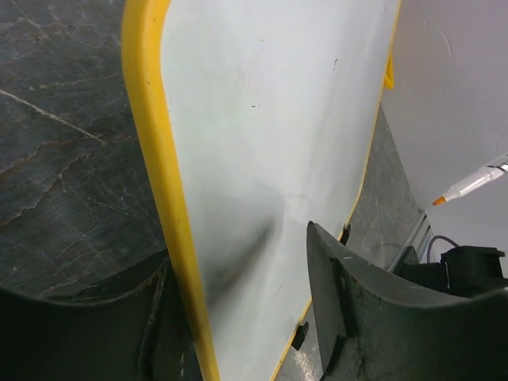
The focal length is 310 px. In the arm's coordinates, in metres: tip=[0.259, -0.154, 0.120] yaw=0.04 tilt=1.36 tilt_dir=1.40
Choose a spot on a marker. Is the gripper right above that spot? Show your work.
Marker: at (493, 171)
Going straight down, the gripper lands at: (254, 232)
Error right in the picture ≈ 0.112 m
Error up in the picture ≈ 0.041 m
Picture right, in the arm's axes = (cos(yaw), sin(yaw)) = (cos(0.04), sin(0.04)) = (0.999, 0.040)
Picture up, in the arm's axes = (-sin(yaw), cos(yaw)) = (-0.040, 0.999)
Move = error right × picture right + error up × picture up = 0.112 × (0.999, 0.040) + 0.041 × (-0.040, 0.999) = (0.110, 0.045) m
New position = tip + move = (0.259, -0.154) + (0.110, 0.045) = (0.369, -0.109) m
Length of the move = √(0.110² + 0.045²) = 0.119 m
Lined up (within 0.02 m)? 0.119 ≥ 0.02, so no
